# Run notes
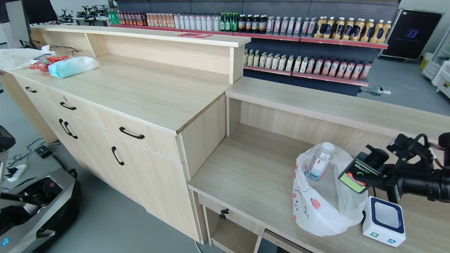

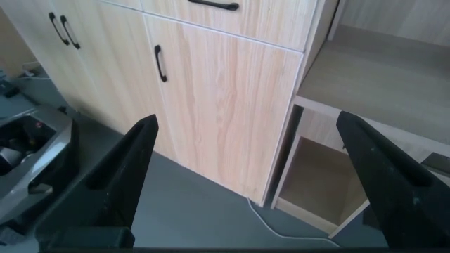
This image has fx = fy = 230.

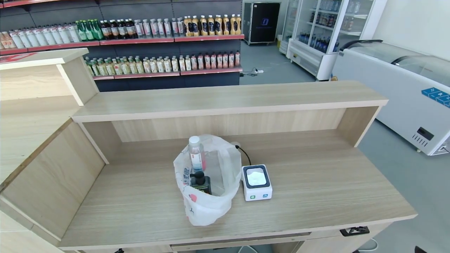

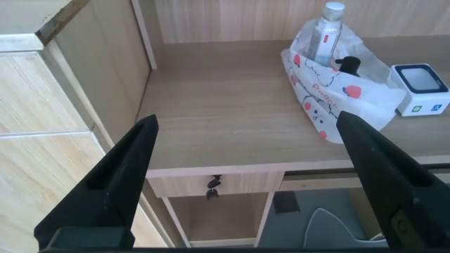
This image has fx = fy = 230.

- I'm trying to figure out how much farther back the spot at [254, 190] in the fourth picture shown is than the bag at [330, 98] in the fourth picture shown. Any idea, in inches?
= 4.0
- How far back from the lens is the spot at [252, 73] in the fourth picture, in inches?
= 22.8
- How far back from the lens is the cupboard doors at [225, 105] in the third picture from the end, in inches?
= 26.3
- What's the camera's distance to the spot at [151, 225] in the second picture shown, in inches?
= 38.5
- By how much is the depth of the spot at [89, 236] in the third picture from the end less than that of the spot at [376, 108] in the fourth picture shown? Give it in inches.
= 12.4
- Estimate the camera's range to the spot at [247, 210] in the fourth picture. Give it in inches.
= 35.7
